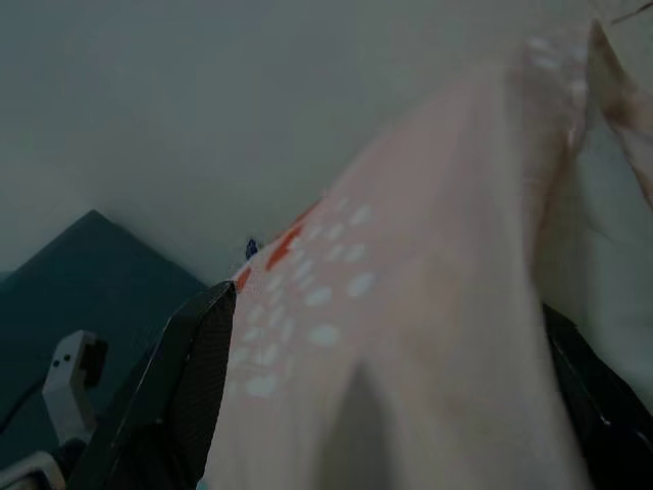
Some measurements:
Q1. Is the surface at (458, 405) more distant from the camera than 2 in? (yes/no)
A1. yes

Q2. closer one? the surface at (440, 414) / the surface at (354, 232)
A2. the surface at (440, 414)

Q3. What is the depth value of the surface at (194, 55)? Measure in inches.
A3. 34.2 in

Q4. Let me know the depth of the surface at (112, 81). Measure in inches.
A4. 36.3 in

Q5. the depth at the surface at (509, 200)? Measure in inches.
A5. 4.6 in

